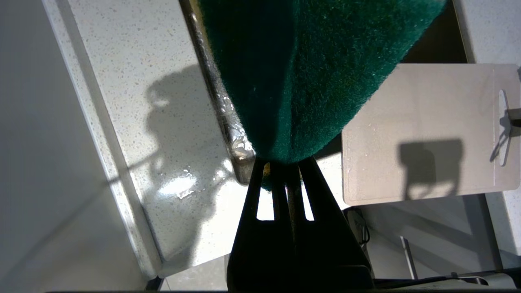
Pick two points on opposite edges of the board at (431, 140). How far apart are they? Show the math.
Real size ≈ 21.7 cm
Edge pixels: (431, 64), (431, 197)
Apparent size = 197 - 64 = 133 px
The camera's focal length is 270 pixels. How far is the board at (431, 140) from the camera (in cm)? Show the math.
Distance = focal length × real size / apparent size = 270 × 21.7 / 133 = 44.1 cm
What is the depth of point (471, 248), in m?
0.65
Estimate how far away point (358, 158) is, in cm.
40.1
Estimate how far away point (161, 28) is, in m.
0.33
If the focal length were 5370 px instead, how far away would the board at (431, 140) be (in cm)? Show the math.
Distance = focal length × real size / apparent size = 5370 × 21.7 / 133 = 876.2 cm
